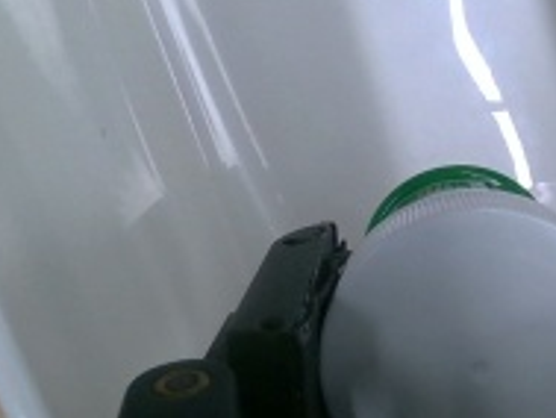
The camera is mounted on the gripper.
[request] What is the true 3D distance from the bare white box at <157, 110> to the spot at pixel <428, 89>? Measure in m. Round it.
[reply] 0.10 meters.
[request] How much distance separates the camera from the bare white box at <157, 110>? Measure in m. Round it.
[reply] 0.24 meters.
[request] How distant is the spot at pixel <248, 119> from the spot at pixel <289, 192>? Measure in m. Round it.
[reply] 0.03 meters.
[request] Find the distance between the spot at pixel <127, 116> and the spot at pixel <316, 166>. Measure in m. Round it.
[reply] 0.07 meters.
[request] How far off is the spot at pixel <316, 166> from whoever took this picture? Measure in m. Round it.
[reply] 0.23 meters.
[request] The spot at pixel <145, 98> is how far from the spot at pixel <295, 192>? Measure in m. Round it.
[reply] 0.06 meters.
